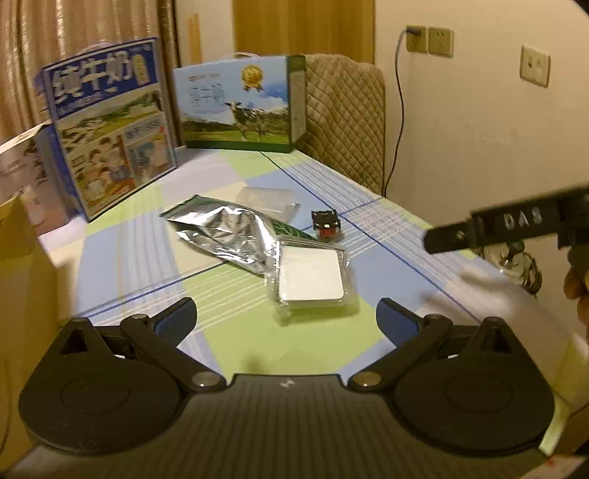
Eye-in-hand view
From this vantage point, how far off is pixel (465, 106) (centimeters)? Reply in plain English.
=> The z-distance from the camera to pixel (465, 106) is 59.9cm.
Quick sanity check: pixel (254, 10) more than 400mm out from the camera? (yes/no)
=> yes
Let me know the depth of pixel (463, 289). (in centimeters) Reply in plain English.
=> Measured from the camera, pixel (463, 289) is 25.0cm away.
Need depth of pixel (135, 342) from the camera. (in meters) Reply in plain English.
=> Looking through the camera, pixel (135, 342) is about 0.073m away.
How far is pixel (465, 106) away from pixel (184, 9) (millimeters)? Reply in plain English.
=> From pixel (465, 106) to pixel (184, 9) it is 1167mm.
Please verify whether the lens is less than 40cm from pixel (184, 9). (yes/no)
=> no
